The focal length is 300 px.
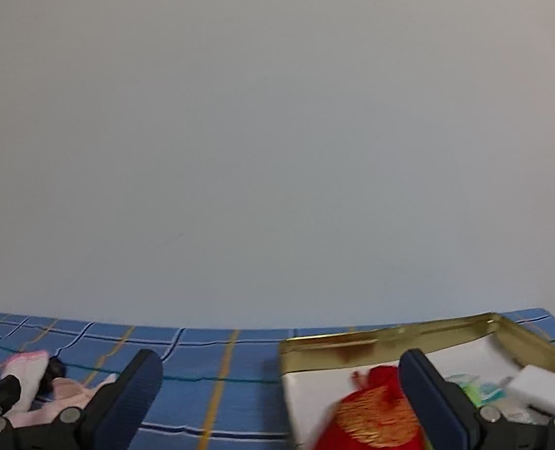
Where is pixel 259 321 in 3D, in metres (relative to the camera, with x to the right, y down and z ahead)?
(-0.025, 0.133, 0.400)

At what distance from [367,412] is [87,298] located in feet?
1.402

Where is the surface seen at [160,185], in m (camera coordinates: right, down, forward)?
(-0.156, -0.057, 0.380)

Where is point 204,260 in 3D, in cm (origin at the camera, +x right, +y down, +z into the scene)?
(-9.7, 4.7, 39.2)

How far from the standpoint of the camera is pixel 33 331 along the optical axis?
343mm

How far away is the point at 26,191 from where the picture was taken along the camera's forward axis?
377 millimetres

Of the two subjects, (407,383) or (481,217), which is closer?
(407,383)

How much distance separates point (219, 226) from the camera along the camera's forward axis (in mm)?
387

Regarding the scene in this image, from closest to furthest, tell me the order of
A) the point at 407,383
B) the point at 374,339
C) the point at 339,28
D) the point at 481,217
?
the point at 407,383, the point at 374,339, the point at 339,28, the point at 481,217

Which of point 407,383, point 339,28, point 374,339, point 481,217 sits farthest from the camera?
point 481,217

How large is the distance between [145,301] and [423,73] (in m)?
0.518

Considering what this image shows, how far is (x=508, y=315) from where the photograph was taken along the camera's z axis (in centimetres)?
39.8

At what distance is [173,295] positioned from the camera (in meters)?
0.396

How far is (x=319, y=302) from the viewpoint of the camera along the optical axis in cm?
39.9

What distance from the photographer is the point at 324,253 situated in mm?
391

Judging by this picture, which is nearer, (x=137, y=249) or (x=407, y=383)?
(x=407, y=383)

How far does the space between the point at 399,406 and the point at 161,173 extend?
1.239 ft

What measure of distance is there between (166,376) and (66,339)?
0.647ft

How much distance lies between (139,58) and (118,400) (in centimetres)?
44.1

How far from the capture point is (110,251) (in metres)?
0.389

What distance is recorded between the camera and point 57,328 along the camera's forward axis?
362 mm

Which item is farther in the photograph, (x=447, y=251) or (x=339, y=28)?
(x=447, y=251)

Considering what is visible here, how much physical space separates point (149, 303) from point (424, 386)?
0.400 metres
